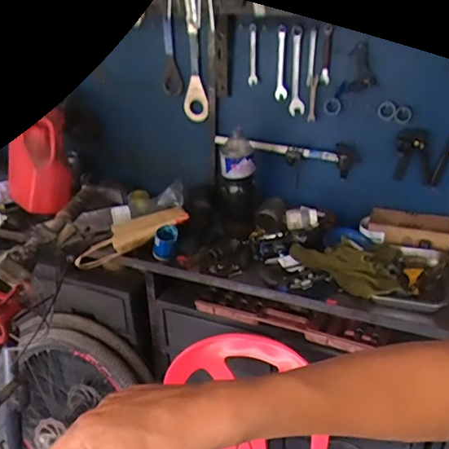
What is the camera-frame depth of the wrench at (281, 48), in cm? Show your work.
Opposite edges: (280, 24), (280, 100)
Real size across the line of sight ~ 20.2 cm
Size in pixels = 100 - 24 = 76 px
Focal length ~ 480 px
Distance = focal length * real size / size in pixels = 480 * 20.2 / 76 = 127.6 cm
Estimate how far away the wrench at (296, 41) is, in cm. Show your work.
Opposite edges: (296, 25), (296, 114)
Real size across the line of sight ~ 23.6 cm
Size in pixels = 114 - 25 = 89 px
Distance = focal length * real size / size in pixels = 480 * 23.6 / 89 = 127.3 cm
